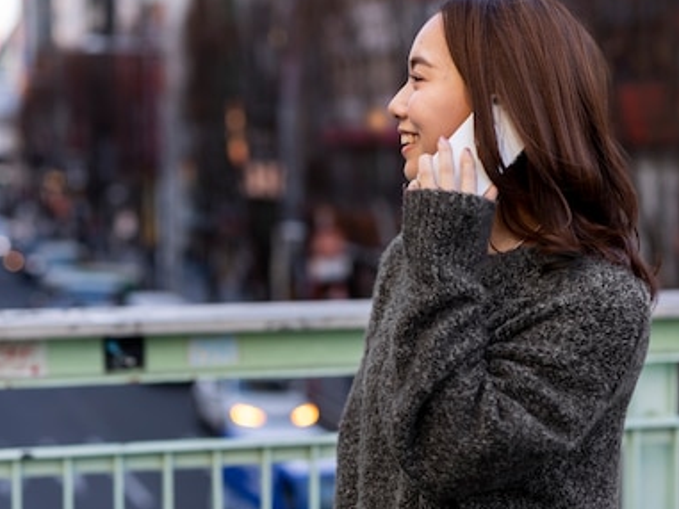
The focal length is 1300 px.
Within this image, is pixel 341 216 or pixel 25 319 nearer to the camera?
pixel 25 319

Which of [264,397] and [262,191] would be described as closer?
[264,397]

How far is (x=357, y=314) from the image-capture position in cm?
339

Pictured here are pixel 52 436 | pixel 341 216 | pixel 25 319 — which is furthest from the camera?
pixel 341 216

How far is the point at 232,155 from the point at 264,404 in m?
16.9

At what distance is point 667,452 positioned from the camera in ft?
11.7

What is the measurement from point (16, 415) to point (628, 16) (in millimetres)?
12916

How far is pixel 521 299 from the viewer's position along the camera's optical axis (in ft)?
6.04

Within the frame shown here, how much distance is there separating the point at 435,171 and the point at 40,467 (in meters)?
1.73

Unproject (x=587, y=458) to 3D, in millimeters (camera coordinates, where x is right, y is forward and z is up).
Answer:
(349, 1858, -288)

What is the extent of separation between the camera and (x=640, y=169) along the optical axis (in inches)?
523

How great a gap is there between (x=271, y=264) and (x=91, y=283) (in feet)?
18.8

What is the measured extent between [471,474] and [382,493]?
11.4 inches

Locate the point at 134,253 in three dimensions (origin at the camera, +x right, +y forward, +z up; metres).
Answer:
(-8.21, 51.79, 0.03)

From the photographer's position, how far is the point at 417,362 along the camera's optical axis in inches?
69.0

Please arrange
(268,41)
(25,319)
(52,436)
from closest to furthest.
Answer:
1. (25,319)
2. (52,436)
3. (268,41)

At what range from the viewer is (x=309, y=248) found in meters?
28.5

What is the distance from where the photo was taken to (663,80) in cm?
1219

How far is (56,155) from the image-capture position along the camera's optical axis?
72.6 m

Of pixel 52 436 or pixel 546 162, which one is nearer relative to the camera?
pixel 546 162

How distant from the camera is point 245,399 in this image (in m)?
16.0

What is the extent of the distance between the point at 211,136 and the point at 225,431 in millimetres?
18517

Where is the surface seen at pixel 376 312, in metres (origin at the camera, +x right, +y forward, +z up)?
(0.06, 2.13, -0.09)
